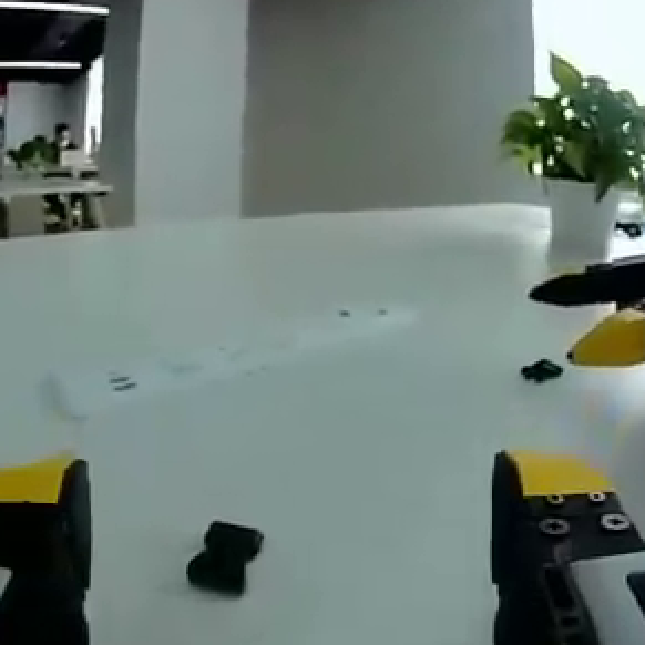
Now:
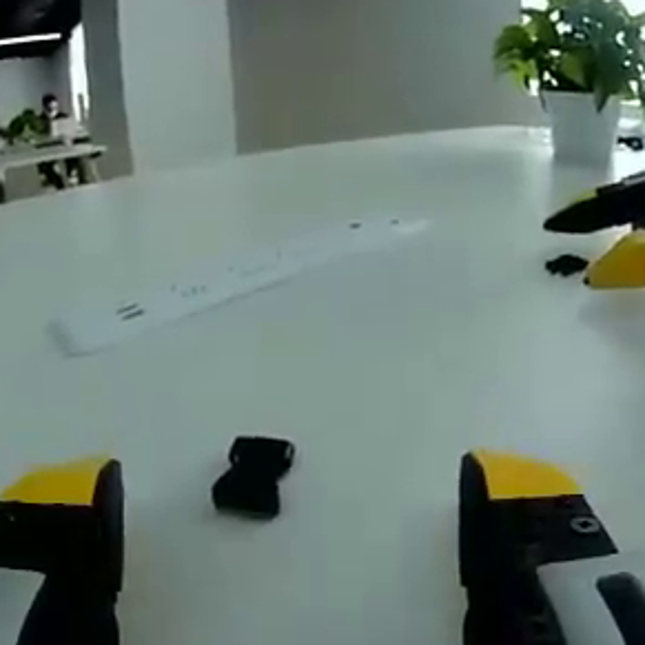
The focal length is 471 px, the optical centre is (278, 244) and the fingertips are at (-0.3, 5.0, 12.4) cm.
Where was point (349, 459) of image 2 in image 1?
[313, 550]
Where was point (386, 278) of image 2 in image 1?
[371, 371]
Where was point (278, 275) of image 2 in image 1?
[268, 359]
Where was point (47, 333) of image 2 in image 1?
[38, 390]
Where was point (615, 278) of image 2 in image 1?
[601, 355]
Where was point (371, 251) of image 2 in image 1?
[360, 341]
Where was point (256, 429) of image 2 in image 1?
[231, 517]
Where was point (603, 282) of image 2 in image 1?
[589, 359]
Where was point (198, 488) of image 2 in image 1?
[175, 563]
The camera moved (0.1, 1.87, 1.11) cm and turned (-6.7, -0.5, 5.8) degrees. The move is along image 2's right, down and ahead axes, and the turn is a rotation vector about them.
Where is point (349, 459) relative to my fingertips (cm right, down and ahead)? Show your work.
Match in image 1: (313, 550)
Lens distortion: too large to triangulate
Estimated depth ~ 13.8 cm
Right of the camera ~ 2.3 cm
Down from the camera ~ 6.9 cm
From the fingertips = (right, down, depth) - fingertips = (2.3, 6.9, 13.8) - (-0.3, 5.0, 12.4) = (2.6, 1.9, 1.4) cm
Between the fingers? no
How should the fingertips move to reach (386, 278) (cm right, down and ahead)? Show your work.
Match in image 1: (371, 371)
Lens distortion: too large to triangulate
Estimated depth ~ 28.2 cm
Right of the camera = (x - centre x) * depth / focal length = (386 - 278) * 28.2 / 471 = 6.5 cm
Down from the camera = (y - centre y) * depth / focal length = (278 - 244) * 28.2 / 471 = 2.0 cm
From the fingertips = (right, down, depth) - fingertips = (6.5, 2.0, 28.2) - (-0.3, 5.0, 12.4) = (6.8, -3.0, 15.8) cm
Between the fingers? no
